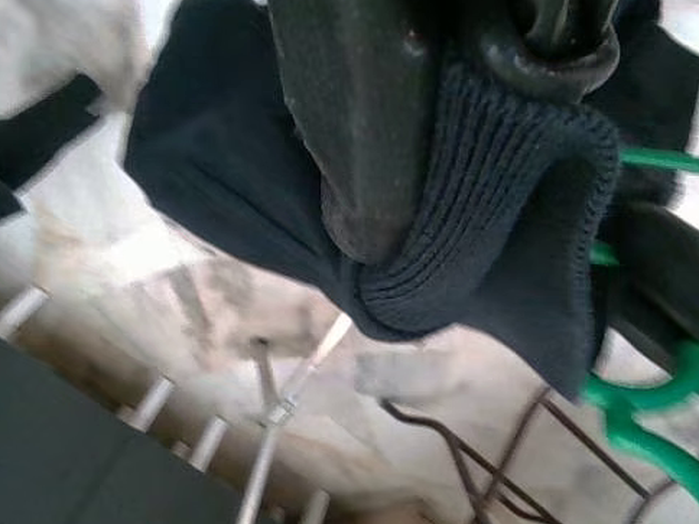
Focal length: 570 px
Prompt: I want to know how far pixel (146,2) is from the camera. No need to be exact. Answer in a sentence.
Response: The range from the camera to pixel (146,2) is 960 mm.

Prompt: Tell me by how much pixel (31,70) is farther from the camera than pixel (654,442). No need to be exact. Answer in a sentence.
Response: Measured from the camera, pixel (31,70) sits behind pixel (654,442) by 950 mm.

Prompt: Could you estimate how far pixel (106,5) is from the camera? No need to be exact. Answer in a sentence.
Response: Looking through the camera, pixel (106,5) is about 981 mm away.

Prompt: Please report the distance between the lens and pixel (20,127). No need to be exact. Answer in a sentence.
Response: As far as I can tell, pixel (20,127) is 899 mm from the camera.

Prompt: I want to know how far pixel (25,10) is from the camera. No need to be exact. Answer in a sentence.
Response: The camera sees pixel (25,10) at a depth of 1026 mm.

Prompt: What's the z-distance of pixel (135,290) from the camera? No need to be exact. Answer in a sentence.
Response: The photo places pixel (135,290) at a depth of 1392 mm.

